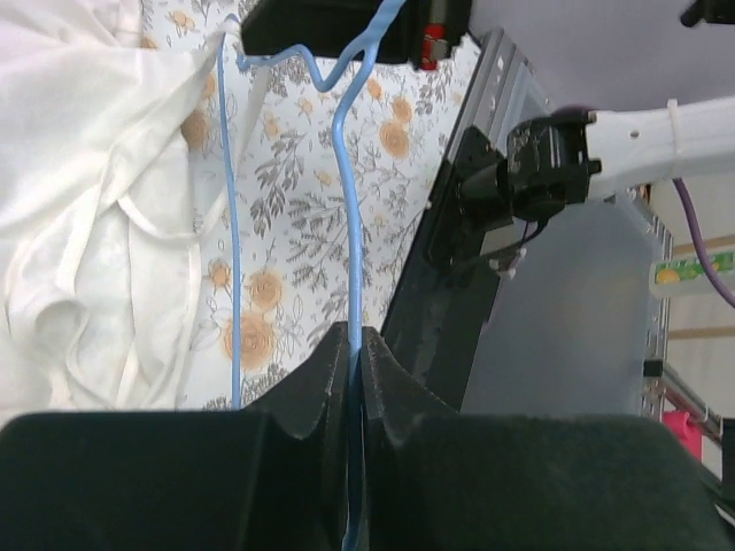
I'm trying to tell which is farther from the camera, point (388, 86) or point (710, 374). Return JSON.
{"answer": "point (710, 374)"}
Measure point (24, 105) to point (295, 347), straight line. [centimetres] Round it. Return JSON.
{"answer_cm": 23}
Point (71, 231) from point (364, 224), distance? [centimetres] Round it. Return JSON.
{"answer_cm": 24}
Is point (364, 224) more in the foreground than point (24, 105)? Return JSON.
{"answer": false}
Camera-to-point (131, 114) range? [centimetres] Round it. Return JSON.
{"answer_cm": 29}
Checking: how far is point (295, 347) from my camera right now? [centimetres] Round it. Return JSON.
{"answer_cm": 36}
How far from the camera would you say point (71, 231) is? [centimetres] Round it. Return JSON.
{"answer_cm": 27}
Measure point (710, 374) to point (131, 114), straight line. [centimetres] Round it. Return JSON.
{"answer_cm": 256}
